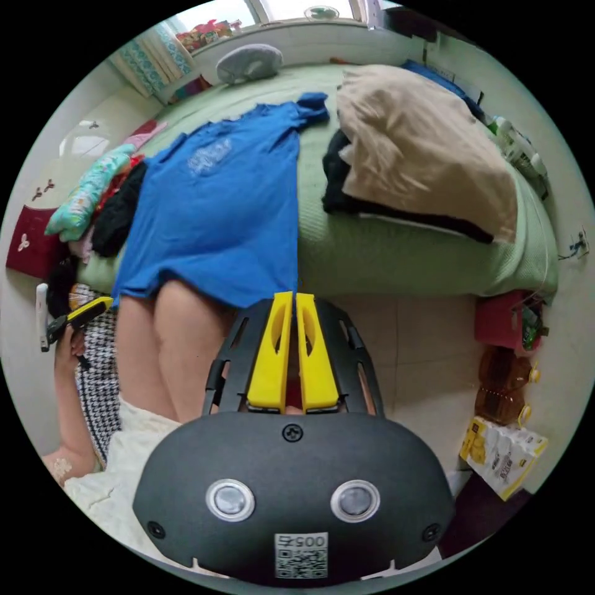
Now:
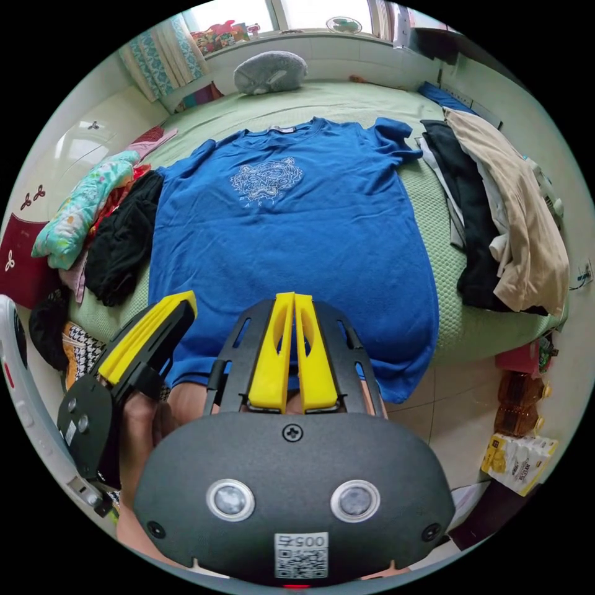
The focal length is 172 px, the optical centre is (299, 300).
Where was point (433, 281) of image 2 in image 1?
[298, 198]
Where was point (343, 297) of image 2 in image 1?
[230, 219]
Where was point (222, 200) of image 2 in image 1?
[181, 175]
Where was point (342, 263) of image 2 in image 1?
[234, 198]
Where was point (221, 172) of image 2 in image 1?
[184, 156]
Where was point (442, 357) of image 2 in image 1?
[322, 268]
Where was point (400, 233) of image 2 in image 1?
[280, 173]
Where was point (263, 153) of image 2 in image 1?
[213, 138]
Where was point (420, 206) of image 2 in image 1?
[312, 151]
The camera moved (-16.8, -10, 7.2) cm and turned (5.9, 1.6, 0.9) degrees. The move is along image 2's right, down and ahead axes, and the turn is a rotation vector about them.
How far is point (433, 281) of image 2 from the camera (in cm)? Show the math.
In image 1: (298, 198)
Lens distortion: too large to triangulate
Depth ~ 16.7 cm
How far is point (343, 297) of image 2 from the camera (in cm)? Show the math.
In image 1: (230, 219)
Lens distortion: too large to triangulate
Depth ~ 18.4 cm
